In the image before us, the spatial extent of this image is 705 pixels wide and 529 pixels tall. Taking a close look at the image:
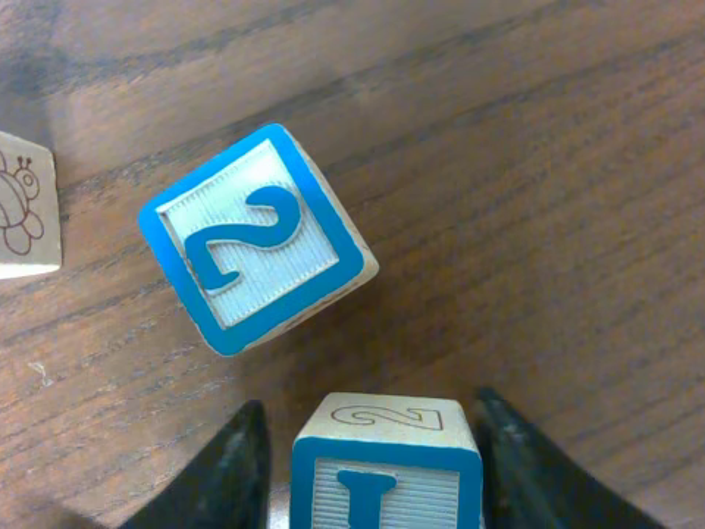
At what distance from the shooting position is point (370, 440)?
0.08 metres

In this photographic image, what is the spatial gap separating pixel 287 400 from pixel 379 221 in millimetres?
46

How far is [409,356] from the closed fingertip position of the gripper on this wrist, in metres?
0.02

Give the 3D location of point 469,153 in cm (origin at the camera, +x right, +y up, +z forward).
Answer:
(2.6, 2.5, 10.7)

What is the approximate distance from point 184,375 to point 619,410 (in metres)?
0.10

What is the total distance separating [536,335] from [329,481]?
0.06m

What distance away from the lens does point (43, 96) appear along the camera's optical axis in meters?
0.12

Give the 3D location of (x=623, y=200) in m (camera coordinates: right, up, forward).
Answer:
(0.059, 0.014, 0.103)

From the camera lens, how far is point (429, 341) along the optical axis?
4.18 inches

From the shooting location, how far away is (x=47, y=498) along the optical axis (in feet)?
0.38

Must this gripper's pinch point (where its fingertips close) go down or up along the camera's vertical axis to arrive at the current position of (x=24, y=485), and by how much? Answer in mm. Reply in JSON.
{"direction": "down", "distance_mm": 19}

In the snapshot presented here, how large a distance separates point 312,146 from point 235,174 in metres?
0.03

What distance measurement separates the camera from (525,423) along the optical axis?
0.08 m

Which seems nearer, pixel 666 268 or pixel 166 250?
pixel 166 250

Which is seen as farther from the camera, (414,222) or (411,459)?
(414,222)

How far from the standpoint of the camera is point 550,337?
0.10 metres

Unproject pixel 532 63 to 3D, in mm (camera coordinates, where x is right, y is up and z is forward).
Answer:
(41, 45, 106)

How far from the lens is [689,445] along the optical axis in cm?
9.9

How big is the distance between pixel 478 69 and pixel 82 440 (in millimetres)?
127

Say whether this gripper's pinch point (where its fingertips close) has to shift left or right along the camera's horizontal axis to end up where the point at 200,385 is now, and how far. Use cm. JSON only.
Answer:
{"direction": "left", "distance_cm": 3.6}

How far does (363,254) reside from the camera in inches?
3.09

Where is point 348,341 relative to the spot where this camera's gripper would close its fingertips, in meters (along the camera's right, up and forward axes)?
(-0.002, 0.017, 0.013)

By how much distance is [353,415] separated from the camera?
89 mm
